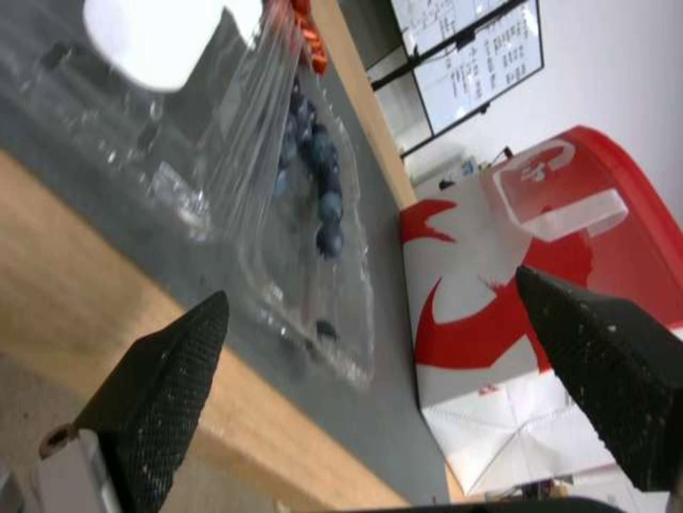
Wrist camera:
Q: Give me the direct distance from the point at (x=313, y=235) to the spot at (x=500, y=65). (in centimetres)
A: The spot at (x=500, y=65) lies at a distance from the point at (x=313, y=235) of about 273.5cm.
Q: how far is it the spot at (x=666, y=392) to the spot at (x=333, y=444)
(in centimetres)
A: The distance separating the spot at (x=666, y=392) and the spot at (x=333, y=444) is roughly 17.8cm.
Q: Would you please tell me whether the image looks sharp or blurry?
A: The image looks rather soft and blurry overall.
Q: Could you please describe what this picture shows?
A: A tilted view from a gripper with two dark, textured fingers shows a grey surface with wood-coloured edges, holding a clear plastic container with dark blue, berry-like items and a red and white package, with a whiteboard on the wall behind.
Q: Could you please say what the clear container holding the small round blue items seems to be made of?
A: It seems to be made of thin, transparent plastic.
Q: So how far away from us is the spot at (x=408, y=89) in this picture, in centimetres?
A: The scene depth at the spot at (x=408, y=89) is 293.5cm.
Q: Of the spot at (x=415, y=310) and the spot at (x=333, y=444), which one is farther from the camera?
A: Measured from the camera, the farther of the spot at (x=333, y=444) and the spot at (x=415, y=310) is the spot at (x=415, y=310).
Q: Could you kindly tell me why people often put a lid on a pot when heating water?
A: A lid keeps heat and steam in, so the water heats up faster.
